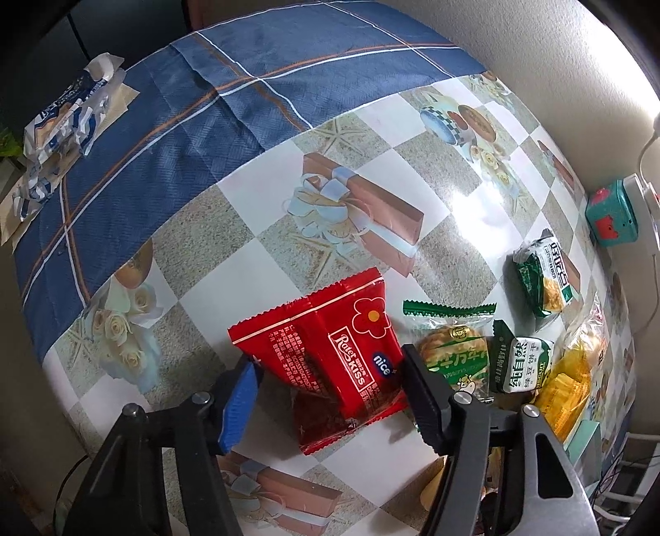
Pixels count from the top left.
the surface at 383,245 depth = 160 millimeters.
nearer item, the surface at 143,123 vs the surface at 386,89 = The surface at 143,123.
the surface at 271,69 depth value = 174 millimeters.
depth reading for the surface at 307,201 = 157 millimeters.
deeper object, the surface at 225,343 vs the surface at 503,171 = The surface at 503,171.
